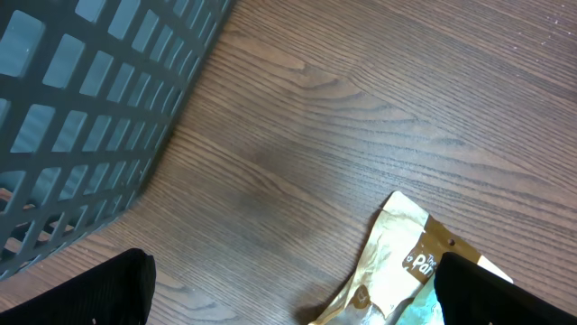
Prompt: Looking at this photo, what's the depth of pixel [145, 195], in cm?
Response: 33.7cm

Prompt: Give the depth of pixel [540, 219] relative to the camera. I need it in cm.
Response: 30.1cm

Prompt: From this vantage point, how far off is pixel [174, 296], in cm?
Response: 33.8cm

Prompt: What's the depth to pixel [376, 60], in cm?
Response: 31.1cm

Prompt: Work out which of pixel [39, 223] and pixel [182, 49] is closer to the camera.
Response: Pixel [39, 223]

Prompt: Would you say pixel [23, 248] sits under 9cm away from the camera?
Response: No

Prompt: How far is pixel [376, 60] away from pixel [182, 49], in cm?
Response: 19.5cm

